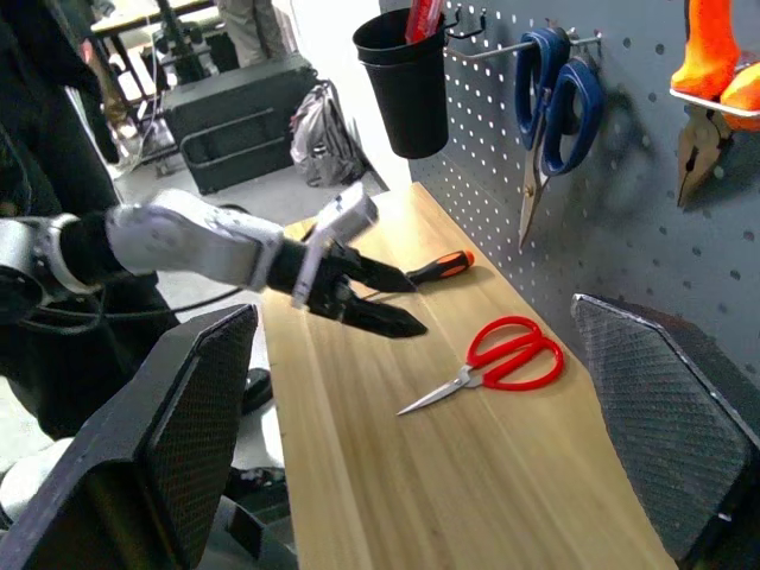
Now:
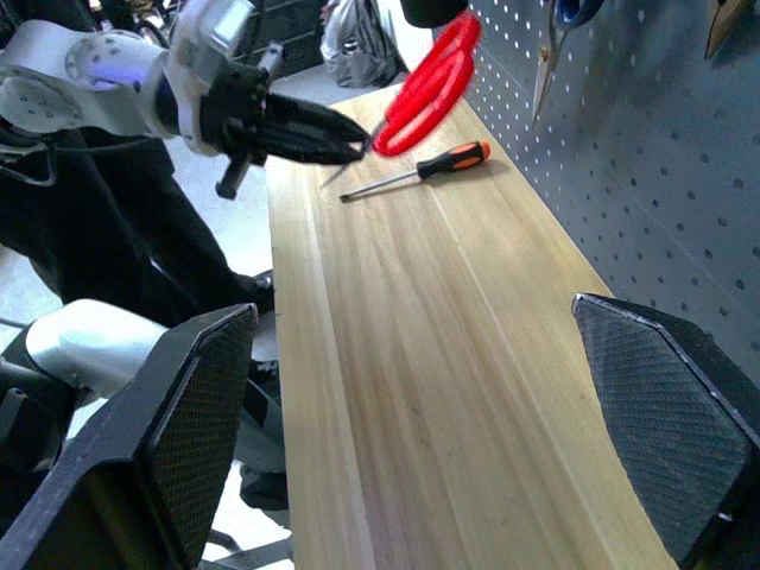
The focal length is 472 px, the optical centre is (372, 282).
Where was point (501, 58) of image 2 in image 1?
[479, 180]
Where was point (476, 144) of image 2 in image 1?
[461, 253]
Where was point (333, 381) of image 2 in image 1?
[348, 510]
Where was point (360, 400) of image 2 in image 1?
[379, 530]
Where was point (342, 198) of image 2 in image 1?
hidden
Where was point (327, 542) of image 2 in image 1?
out of view
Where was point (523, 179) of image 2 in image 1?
[508, 286]
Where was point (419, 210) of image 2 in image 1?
hidden
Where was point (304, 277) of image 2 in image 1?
[307, 395]
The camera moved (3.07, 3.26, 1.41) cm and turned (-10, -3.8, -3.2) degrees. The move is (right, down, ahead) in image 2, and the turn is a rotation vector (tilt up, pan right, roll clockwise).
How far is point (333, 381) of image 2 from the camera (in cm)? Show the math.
In image 1: (348, 510)
Lens distortion: small
Without the rotation = (348, 510) rotated by (10, 3.8, 3.2) degrees = (370, 414)
Disparity in x = 370 - 333 = 37 px
Pixels from centre = 370 - 372 = -2 px
Depth = (focal length · move right - pixels from centre · move ahead) / disparity = (472 · 3.07 - (-2) · 1.41) / 37 = (1449.04 - (-2.82)) / 37 = 1451.86 / 37 = 39.2 cm
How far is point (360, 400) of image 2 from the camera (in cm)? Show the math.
In image 1: (379, 530)
Lens distortion: small
Without the rotation = (379, 530) rotated by (10, 3.8, 3.2) degrees = (398, 434)
Disparity in x = 398 - 360 = 38 px
Pixels from centre = 398 - 372 = 26 px
Depth = (focal length · move right - pixels from centre · move ahead) / disparity = (472 · 3.07 - 26 · 1.41) / 38 = (1449.04 - 36.66) / 38 = 1412.38 / 38 = 37.2 cm
